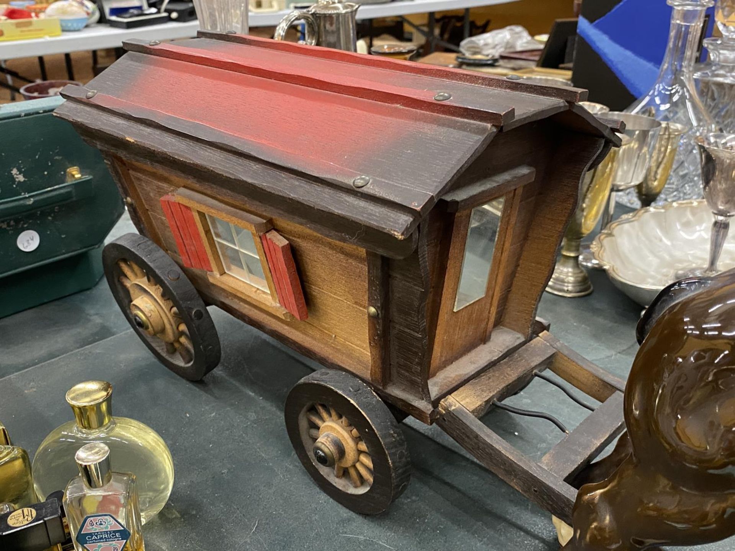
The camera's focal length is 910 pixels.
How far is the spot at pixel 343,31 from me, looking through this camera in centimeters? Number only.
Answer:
81.0
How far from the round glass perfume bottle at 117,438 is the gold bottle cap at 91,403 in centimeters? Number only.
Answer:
5.7
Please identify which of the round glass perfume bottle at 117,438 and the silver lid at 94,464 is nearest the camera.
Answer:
silver lid
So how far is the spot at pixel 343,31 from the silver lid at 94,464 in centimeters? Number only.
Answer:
45.6
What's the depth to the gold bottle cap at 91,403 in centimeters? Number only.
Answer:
55.4
